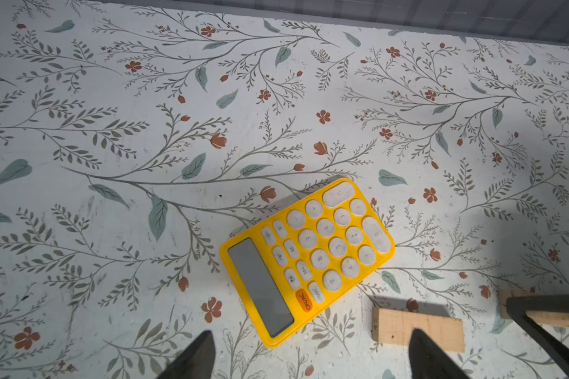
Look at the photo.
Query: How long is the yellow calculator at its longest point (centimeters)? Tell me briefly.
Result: Roughly 13.8 cm at its longest.
